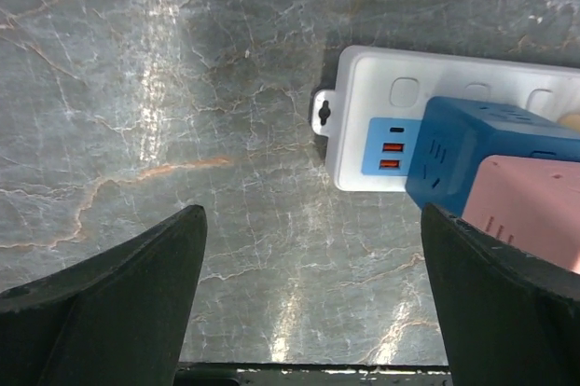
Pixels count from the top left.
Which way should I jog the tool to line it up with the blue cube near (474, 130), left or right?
right
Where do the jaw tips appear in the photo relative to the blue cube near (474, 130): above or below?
below
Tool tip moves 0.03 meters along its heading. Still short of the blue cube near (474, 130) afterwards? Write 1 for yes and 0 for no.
1
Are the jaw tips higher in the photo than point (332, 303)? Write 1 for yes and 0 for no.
1
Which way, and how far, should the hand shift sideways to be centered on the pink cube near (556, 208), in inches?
3.1 inches right
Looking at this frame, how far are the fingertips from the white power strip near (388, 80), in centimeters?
about 9.4 centimeters
